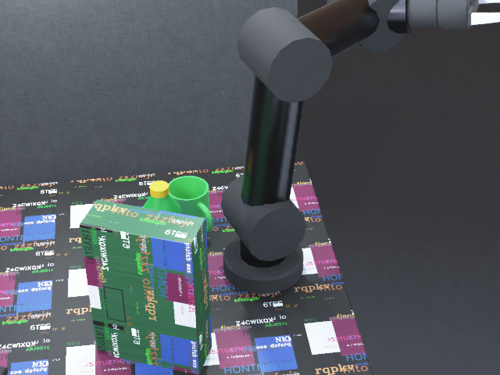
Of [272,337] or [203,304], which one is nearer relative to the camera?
[203,304]

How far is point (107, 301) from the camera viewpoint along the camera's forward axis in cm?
139.5

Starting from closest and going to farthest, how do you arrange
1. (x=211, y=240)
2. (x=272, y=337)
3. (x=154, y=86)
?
(x=272, y=337), (x=211, y=240), (x=154, y=86)

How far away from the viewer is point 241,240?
1.543m

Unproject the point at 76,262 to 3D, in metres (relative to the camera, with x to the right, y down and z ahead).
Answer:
(-0.292, 0.127, 1.642)

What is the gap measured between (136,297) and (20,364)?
0.225 metres

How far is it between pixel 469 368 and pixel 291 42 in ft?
4.440

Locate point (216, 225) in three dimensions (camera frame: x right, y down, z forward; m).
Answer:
(-0.059, 0.067, 1.722)

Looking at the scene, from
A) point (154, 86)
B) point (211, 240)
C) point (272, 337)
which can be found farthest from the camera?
point (154, 86)

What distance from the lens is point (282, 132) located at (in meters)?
1.434

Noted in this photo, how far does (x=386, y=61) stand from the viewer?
12.238ft

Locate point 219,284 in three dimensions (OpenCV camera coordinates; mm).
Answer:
(-50, 159, 1592)

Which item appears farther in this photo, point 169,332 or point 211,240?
point 211,240

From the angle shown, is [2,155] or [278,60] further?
[2,155]

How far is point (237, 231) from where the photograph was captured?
1548 millimetres

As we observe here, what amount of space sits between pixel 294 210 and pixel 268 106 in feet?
0.600

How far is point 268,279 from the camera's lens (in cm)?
155.2

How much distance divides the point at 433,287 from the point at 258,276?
4.014ft

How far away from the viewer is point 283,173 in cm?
147.9

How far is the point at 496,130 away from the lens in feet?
10.891

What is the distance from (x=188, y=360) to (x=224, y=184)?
18.97 inches

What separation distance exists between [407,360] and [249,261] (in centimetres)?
100.6

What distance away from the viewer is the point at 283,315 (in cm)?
153.1
